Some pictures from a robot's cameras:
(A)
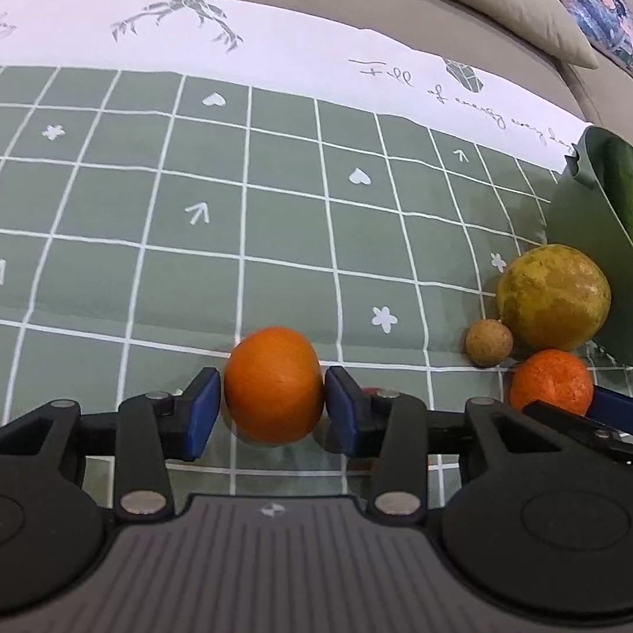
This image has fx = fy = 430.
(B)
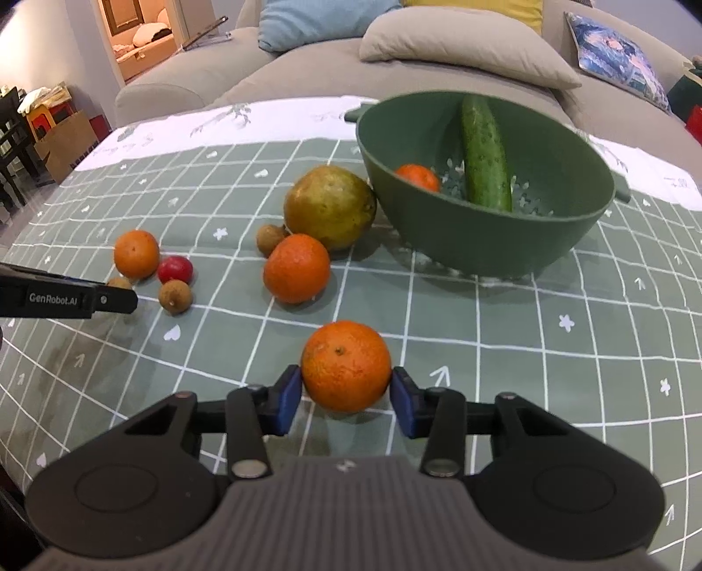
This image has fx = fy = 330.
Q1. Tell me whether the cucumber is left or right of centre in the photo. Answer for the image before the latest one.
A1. right

